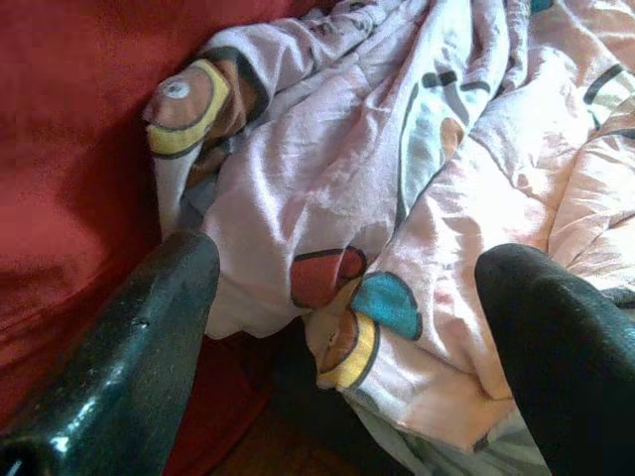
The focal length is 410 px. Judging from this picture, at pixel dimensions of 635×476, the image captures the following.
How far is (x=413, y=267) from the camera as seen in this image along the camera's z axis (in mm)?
253

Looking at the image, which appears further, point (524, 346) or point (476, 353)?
point (476, 353)

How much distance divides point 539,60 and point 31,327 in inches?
19.97

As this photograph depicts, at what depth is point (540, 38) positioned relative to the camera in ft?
1.60

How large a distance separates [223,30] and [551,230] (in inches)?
10.30

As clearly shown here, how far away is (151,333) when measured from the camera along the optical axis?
6.3cm

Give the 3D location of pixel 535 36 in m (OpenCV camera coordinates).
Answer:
(0.270, -0.251, 0.490)

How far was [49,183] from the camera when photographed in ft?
0.61

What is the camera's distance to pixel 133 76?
19.1cm

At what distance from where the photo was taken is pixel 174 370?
0.07m

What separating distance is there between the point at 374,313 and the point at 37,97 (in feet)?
0.64

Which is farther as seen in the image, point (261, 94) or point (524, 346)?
point (261, 94)

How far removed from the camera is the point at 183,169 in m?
0.22

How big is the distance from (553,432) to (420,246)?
0.631 ft

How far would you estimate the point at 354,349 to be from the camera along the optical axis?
22.9 centimetres

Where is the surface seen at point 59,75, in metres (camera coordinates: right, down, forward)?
(-0.101, -0.063, 0.155)

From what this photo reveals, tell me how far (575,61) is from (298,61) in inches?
14.63

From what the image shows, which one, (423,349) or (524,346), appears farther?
(423,349)

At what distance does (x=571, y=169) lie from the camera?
1.081 ft

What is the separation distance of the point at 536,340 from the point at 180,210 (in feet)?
0.73

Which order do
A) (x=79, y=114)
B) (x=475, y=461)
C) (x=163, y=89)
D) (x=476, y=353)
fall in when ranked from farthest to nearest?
(x=475, y=461)
(x=476, y=353)
(x=163, y=89)
(x=79, y=114)

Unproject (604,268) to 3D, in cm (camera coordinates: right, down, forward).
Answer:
(16.4, 1.7, 22.6)

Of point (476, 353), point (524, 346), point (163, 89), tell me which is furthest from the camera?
point (476, 353)
